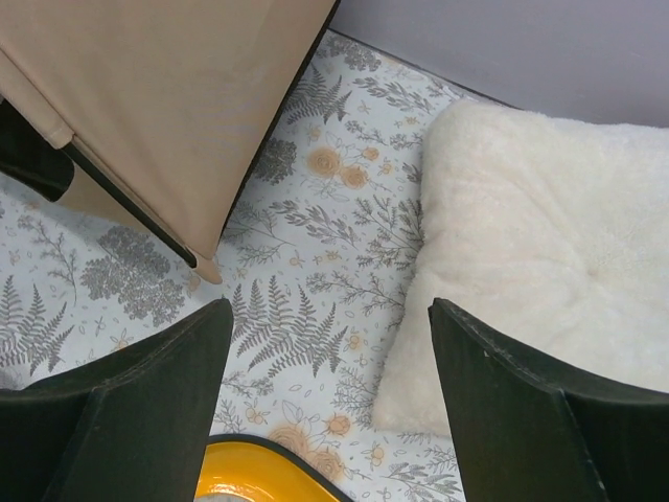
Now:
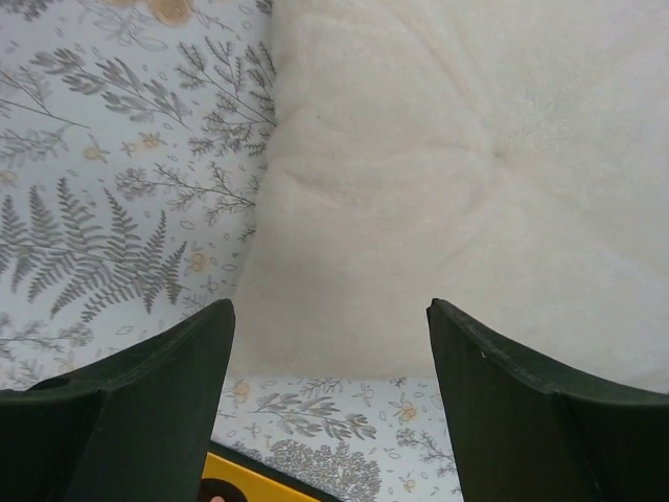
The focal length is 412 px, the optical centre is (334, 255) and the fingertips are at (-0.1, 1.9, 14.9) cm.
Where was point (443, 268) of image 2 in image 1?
[552, 345]
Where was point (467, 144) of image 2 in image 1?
[565, 261]
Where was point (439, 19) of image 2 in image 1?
[536, 181]
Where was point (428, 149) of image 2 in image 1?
[535, 260]
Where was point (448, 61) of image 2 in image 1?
[545, 206]
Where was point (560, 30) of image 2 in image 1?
[626, 188]
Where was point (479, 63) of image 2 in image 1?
[567, 208]
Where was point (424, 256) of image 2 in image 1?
[537, 334]
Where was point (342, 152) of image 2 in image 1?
[473, 257]
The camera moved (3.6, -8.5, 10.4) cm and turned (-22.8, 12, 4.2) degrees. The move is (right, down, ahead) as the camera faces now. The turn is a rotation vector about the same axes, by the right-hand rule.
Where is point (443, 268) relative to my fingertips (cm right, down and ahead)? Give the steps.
In image 1: (552, 345)
Lens distortion: small
Corrected for the turn = (552, 345) rotated by (22.8, -12, -4.2) degrees = (450, 166)
Disparity in y = 166 - 268 = -102 px
Pixels from centre = 166 - 255 = -89 px
Depth = (focal length × move down - pixels from centre × move ahead) / disparity = (412 × (-8.5) - (-89) × 10.4) / (-102) = (-3502 - (-925.6)) / (-102) = -2576.4 / (-102) = 25.3 cm
Right of the camera = (x - centre x) × depth / focal length = (443 - 334) × 25.3 / 412 = 6.7 cm
Down from the camera = (y - centre y) × depth / focal length = (268 - 255) × 25.3 / 412 = 0.8 cm
Offset = (right, down, depth) - fingertips = (6.7, 0.8, 25.3) - (-0.1, 1.9, 14.9) = (6.8, -1.1, 10.4) cm
Between the fingers? no
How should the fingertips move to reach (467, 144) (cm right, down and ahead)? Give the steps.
In image 1: (565, 261)
Lens distortion: small
Corrected for the turn = (565, 261) rotated by (22.8, -12, -4.2) degrees = (469, 82)
Disparity in y = 82 - 144 = -62 px
Pixels from centre = 82 - 255 = -173 px
Depth = (focal length × move down - pixels from centre × move ahead) / disparity = (412 × (-8.5) - (-173) × 10.4) / (-62) = (-3502 - (-1799.2)) / (-62) = -1702.8 / (-62) = 27.5 cm
Right of the camera = (x - centre x) × depth / focal length = (467 - 334) × 27.5 / 412 = 8.9 cm
Down from the camera = (y - centre y) × depth / focal length = (144 - 255) × 27.5 / 412 = -7.4 cm
Offset = (right, down, depth) - fingertips = (8.9, -7.4, 27.5) - (-0.1, 1.9, 14.9) = (9.0, -9.3, 12.6) cm
Between the fingers? no
